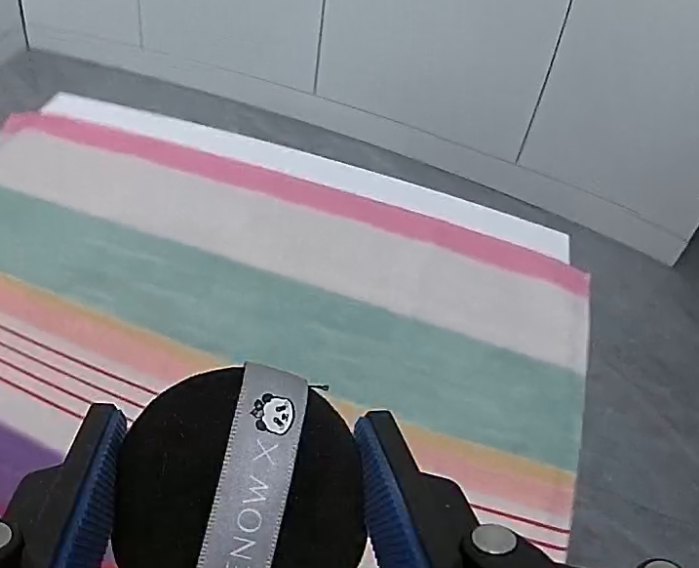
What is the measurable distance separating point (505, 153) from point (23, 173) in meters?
0.995

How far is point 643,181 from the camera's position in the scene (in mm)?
1141

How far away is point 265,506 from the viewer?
10.2 cm

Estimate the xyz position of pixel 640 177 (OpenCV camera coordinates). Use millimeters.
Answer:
(619, -213, 1141)

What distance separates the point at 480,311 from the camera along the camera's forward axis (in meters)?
0.461

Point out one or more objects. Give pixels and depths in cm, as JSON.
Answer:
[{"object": "round black powder puff", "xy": [241, 505], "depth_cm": 10.1}, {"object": "striped cloth", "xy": [231, 259], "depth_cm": 45.6}]

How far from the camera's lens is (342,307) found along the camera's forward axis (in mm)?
443

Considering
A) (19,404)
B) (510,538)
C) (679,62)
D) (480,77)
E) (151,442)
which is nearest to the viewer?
(510,538)

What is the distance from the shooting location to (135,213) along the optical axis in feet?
1.547

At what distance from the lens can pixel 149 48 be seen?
4.420ft

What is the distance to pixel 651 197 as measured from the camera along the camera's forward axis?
1.160 meters

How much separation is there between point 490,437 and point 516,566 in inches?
13.08

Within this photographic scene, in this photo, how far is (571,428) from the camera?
0.405m

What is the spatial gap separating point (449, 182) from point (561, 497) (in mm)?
1006

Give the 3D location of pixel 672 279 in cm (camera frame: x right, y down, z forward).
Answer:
(74.2, -0.5, 122.9)

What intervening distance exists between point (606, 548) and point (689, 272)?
72.5cm

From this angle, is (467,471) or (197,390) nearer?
(197,390)

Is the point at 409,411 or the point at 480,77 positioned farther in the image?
the point at 480,77
